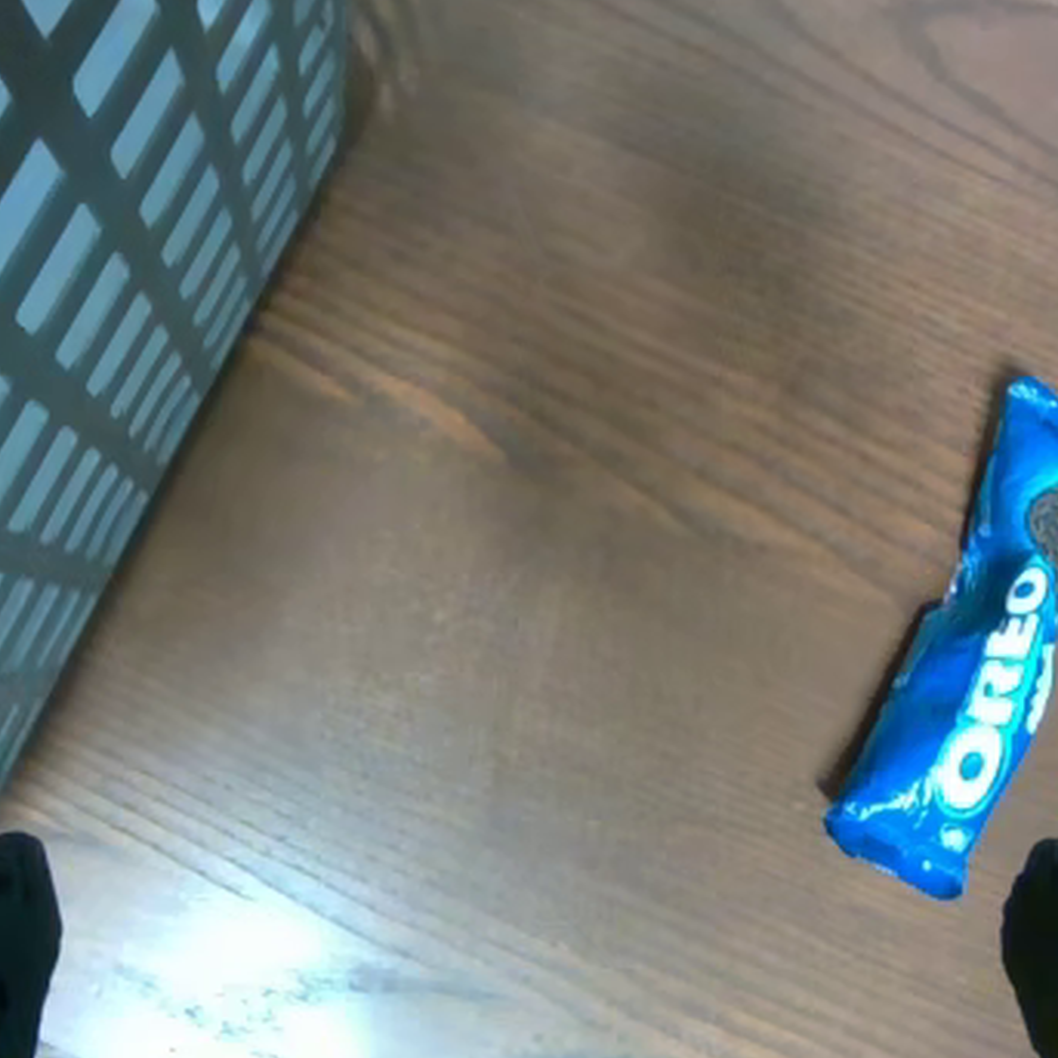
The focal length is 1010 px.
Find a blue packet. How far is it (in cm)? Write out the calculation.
Position in the image: (973, 686)
Endpoints: (926, 614), (1054, 668)
Span in pixels = √((1054 − 926)² + (668 − 614)²) = 139 px
Actual span ≈ 4.9 cm
Depth = focal length × actual span ÷ span in pixels = 1010 × 4.9 ÷ 139 = 35.6 cm
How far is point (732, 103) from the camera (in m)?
0.413
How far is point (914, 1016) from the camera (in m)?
0.365
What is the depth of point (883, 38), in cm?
42.6
